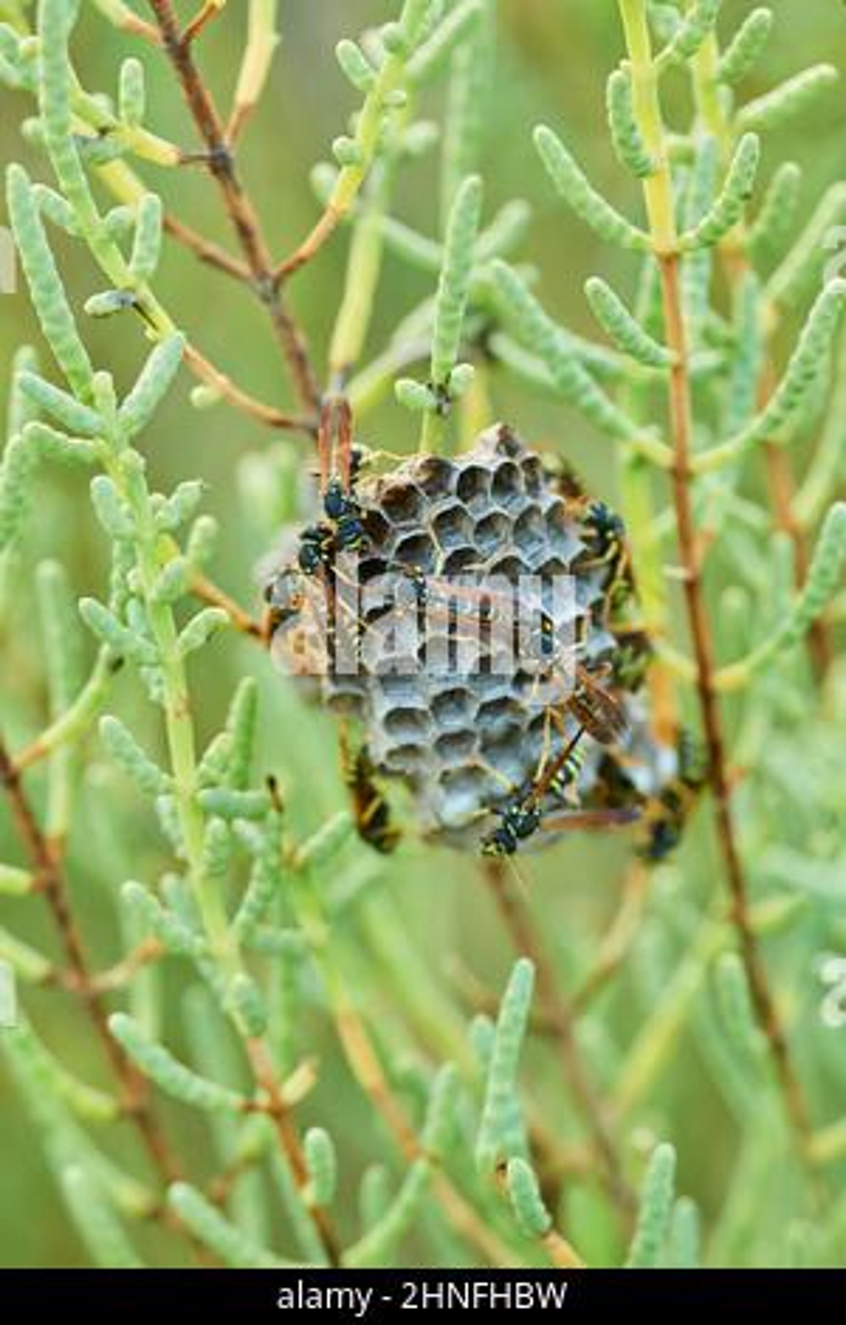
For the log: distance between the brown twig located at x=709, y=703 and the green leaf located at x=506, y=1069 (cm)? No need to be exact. The actual distance between the brown twig located at x=709, y=703 and the green leaf located at x=506, y=1069 is close to 6 cm.
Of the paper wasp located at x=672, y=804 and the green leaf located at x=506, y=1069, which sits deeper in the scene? Checking the paper wasp located at x=672, y=804 against the green leaf located at x=506, y=1069, the farther from the camera turns out to be the paper wasp.
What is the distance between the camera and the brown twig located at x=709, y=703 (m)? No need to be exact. From where the picture was taken, the brown twig located at x=709, y=703 is about 0.37 m away.
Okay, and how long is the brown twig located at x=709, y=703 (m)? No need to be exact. From one end to the other, the brown twig located at x=709, y=703 is roughly 0.11 m.
